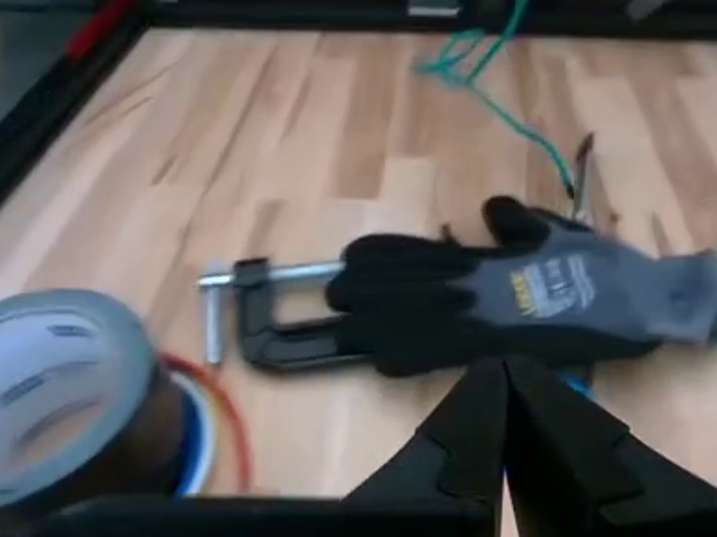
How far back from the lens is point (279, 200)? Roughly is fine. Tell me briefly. About 18 inches.
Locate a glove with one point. (556, 297)
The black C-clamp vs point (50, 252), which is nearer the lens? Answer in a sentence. The black C-clamp is in front.
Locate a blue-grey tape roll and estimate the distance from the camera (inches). (15, 400), 12 inches
